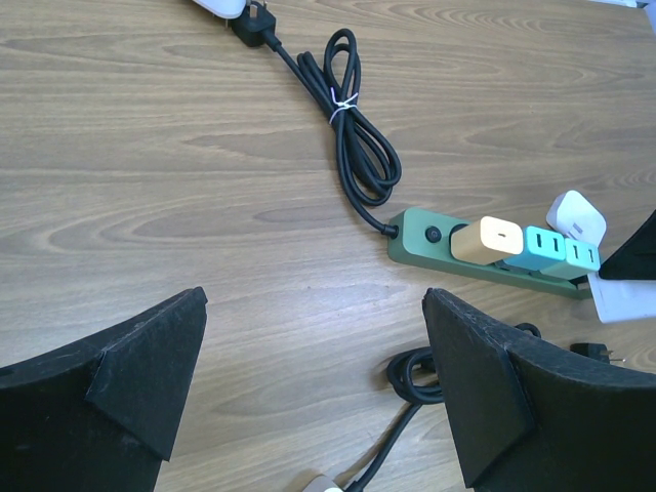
Who's farther from the camera here, point (136, 248) or point (440, 273)?

Point (440, 273) is further.

is the strip at (417, 246) behind point (609, 469) depth-wise

yes

Please report the distance between the lens and point (448, 53).

About 18.7 inches from the camera.

What's nearer the camera in this picture, point (336, 115) or point (518, 368)?

Going with point (518, 368).

